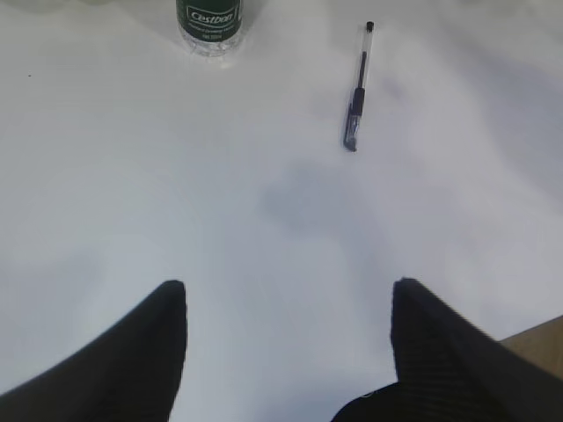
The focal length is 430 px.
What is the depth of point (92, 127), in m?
0.381
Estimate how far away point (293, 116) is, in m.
0.414
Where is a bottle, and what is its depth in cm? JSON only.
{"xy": [209, 22], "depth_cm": 37.2}
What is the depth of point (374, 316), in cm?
36.6
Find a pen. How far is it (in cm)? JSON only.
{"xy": [356, 105], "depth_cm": 41.9}
